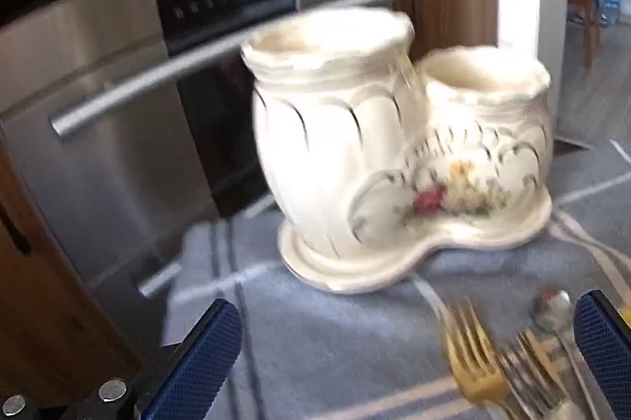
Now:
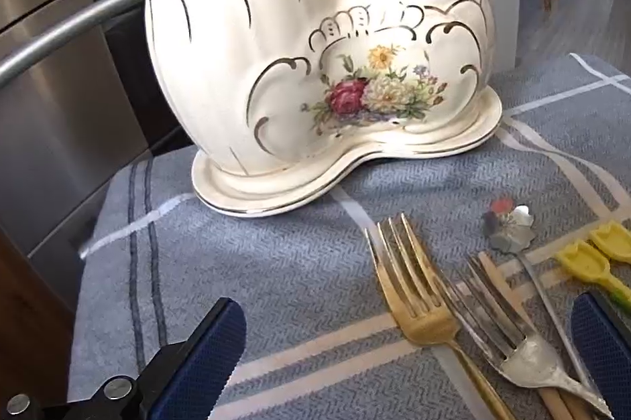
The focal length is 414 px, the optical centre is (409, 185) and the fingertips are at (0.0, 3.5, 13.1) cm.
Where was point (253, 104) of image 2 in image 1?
[355, 206]
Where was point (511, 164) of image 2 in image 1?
[556, 254]
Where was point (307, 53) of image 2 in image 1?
[403, 168]
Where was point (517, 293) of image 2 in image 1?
[555, 364]
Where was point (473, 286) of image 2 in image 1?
[521, 357]
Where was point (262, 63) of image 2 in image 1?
[366, 174]
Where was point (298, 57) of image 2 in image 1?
[395, 171]
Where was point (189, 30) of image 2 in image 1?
[306, 142]
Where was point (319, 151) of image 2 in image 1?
[400, 240]
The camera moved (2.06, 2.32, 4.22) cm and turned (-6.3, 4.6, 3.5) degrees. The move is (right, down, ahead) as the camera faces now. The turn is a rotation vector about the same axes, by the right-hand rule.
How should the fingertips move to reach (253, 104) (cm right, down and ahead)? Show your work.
Match in image 1: (355, 206)
Lens distortion: too large to triangulate
Estimated depth ≈ 15.5 cm
Right of the camera ≈ -6.2 cm
Down from the camera ≈ -3.3 cm
Offset = (right, down, depth) − fingertips = (-6.2, -3.3, 15.5) − (0.0, 3.5, 13.1) = (-6.2, -6.8, 2.4) cm
Would the fingertips close on that exact spot? no
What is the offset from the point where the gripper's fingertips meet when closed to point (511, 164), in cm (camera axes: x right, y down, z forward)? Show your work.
Match in image 1: (556, 254)
Lens distortion: too large to triangulate
Estimated depth ≈ 22.4 cm
Right of the camera = (x − centre x) × depth / focal length = (511 − 409) × 22.4 / 414 = 5.5 cm
Down from the camera = (y − centre y) × depth / focal length = (164 − 185) × 22.4 / 414 = -1.1 cm
Offset = (right, down, depth) − fingertips = (5.5, -1.1, 22.4) − (0.0, 3.5, 13.1) = (5.5, -4.6, 9.3) cm
Would the fingertips close on that exact spot? no
